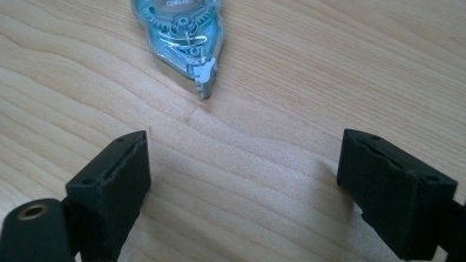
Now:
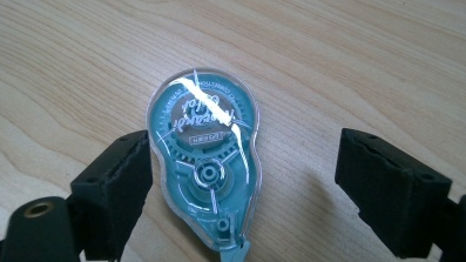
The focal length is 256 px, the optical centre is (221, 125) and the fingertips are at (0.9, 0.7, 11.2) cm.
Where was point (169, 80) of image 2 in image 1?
out of view
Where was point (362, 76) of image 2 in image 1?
out of view
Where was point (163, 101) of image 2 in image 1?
out of view
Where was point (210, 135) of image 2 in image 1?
out of view
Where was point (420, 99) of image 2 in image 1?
out of view
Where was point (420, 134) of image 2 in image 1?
[348, 10]
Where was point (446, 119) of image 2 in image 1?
[367, 2]
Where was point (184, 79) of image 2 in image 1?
out of view
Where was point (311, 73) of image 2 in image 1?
out of view
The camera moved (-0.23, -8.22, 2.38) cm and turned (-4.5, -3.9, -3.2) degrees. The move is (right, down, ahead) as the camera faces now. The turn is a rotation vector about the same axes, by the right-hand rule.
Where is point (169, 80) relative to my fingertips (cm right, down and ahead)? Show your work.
In image 1: out of view, so can't triangulate
Estimated depth: about 12.4 cm
Right of the camera = (x - centre x) * depth / focal length = (169 - 221) * 12.4 / 256 = -2.5 cm
Down from the camera = (y - centre y) * depth / focal length = (80 - 125) * 12.4 / 256 = -2.2 cm
Offset = (right, down, depth) - fingertips = (-2.5, -2.2, 12.4) - (0.9, 0.7, 11.2) = (-3.4, -2.9, 1.2) cm
If I closed now, would that point be between the fingertips? no
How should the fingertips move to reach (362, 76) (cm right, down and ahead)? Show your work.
In image 1: out of view, so can't triangulate
Estimated depth: about 13.6 cm
Right of the camera = (x - centre x) * depth / focal length = (362 - 221) * 13.6 / 256 = 7.5 cm
Down from the camera = (y - centre y) * depth / focal length = (76 - 125) * 13.6 / 256 = -2.6 cm
Offset = (right, down, depth) - fingertips = (7.5, -2.6, 13.6) - (0.9, 0.7, 11.2) = (6.6, -3.3, 2.4) cm
If I closed now, would that point be between the fingertips? no
